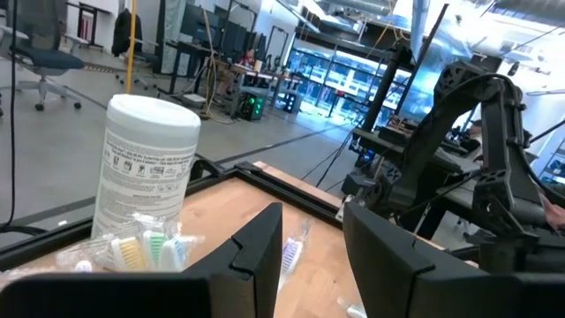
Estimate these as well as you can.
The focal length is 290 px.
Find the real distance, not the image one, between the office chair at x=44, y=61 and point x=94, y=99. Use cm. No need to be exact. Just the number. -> 96
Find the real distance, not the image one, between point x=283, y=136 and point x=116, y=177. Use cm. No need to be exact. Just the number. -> 442
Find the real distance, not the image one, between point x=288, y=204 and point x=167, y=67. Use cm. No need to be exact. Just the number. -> 516
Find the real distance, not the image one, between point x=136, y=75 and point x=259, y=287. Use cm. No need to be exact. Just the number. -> 568
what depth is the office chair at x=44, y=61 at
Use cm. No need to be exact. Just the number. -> 268
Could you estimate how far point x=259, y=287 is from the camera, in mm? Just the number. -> 64
